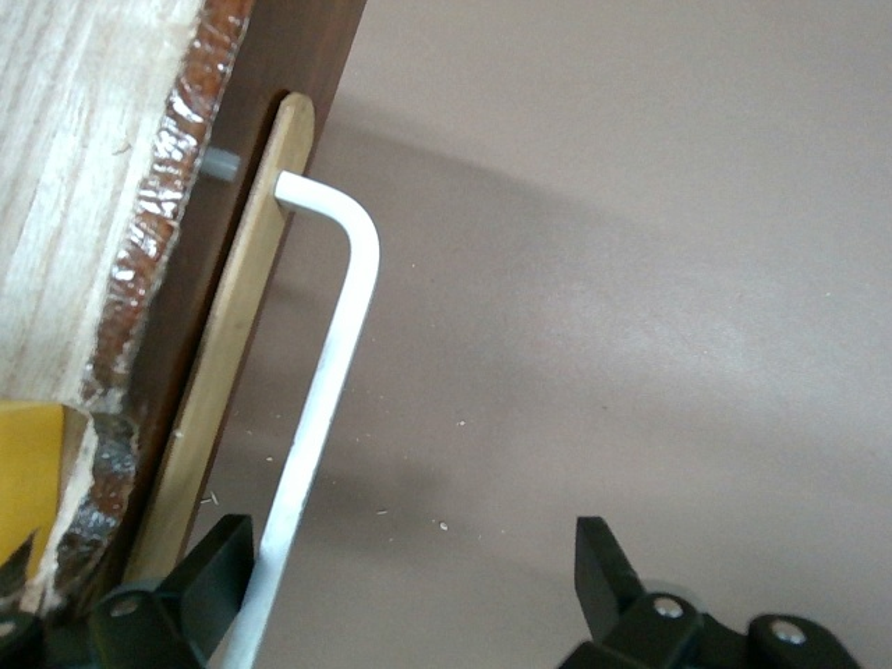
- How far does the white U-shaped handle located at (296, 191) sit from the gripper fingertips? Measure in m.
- Roughly 0.11 m.
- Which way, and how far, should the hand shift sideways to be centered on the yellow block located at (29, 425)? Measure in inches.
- Left 3 in.
